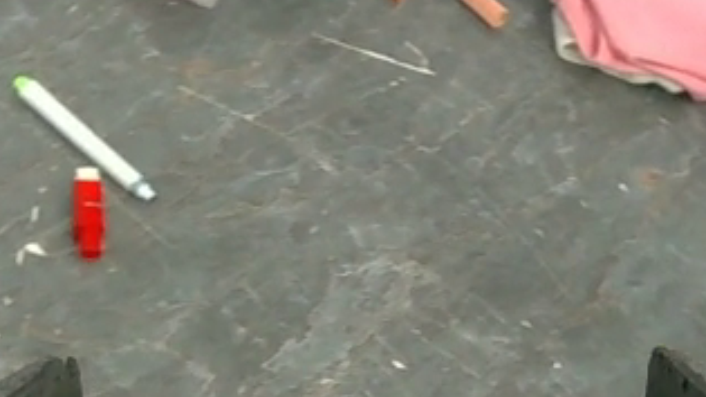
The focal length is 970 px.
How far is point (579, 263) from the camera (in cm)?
49.1
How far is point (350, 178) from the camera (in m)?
0.471
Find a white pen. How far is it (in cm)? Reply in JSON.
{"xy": [34, 95], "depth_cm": 42.6}
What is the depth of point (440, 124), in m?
0.513
